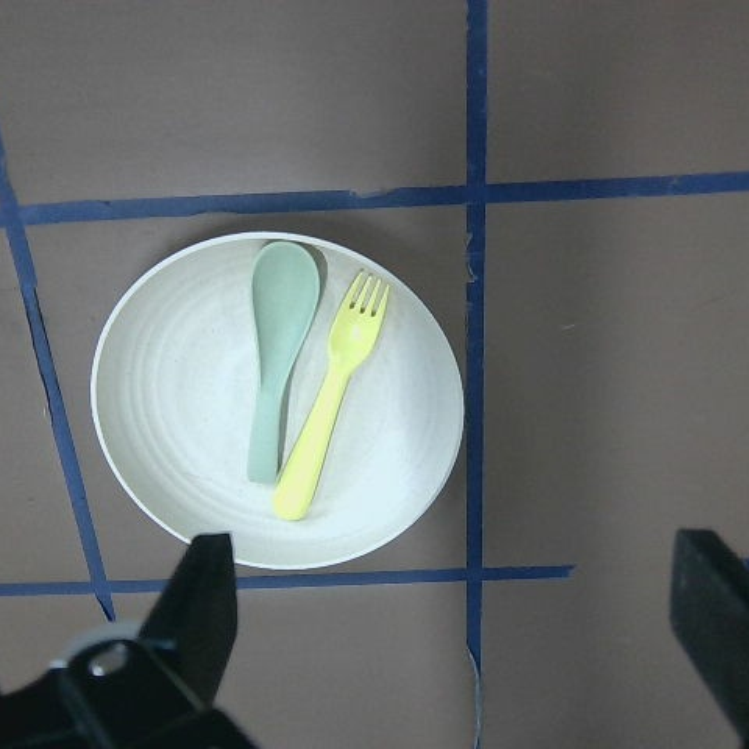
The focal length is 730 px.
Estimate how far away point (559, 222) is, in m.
0.376
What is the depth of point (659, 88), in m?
0.351
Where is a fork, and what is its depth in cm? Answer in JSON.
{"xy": [358, 323], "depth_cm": 38.3}
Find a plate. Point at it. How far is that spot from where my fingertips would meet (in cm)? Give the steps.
Where the fingertips would meet: at (452, 549), depth ≈ 15.9 cm
Plate: at (173, 389), depth ≈ 40.6 cm
Ahead = object depth − fingertip depth = 40.6 − 15.9 = 24.7 cm
Right of the fingertips ≈ -13.7 cm
Down from the fingertips ≈ -2.9 cm
Distance = √(ahead² + right² + down²) = √(24.7² + (-13.7)² + (-2.9)²) = 28.4 cm
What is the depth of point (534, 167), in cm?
36.6
